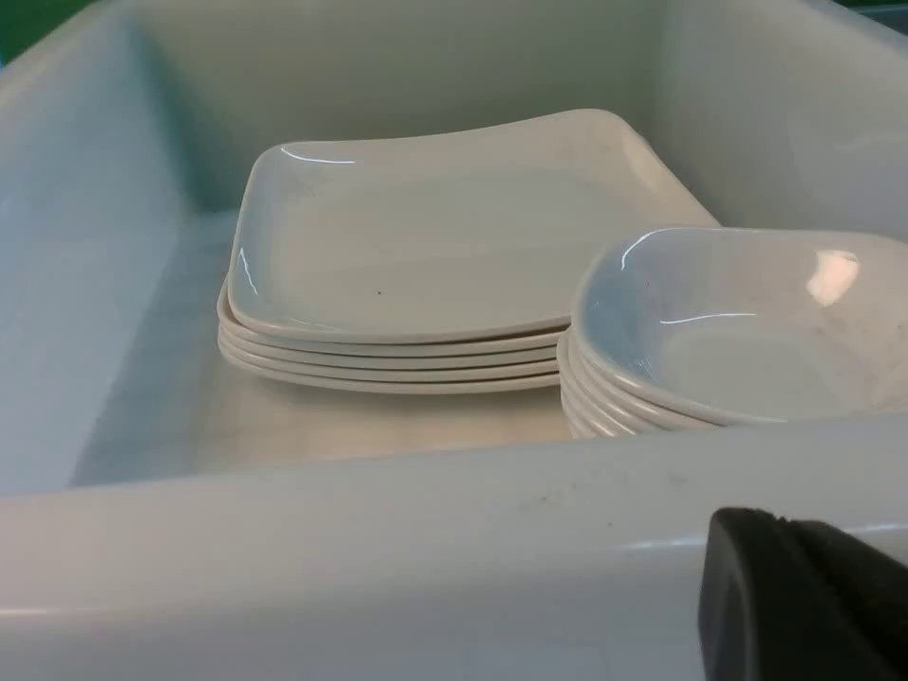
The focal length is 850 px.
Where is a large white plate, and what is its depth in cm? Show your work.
Pixel: (419, 239)
Opposite edges: (231, 258), (699, 204)
Size in the image = √((699 − 231)² + (258 − 204)²) = 471 px
Physical size ≈ 23.1 cm
Distance from the camera = focal length × physical size ÷ size in the image = 850 × 23.1 ÷ 471 = 41.7 cm
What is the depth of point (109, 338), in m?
0.42
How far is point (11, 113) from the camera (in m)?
0.35
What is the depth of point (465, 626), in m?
0.14
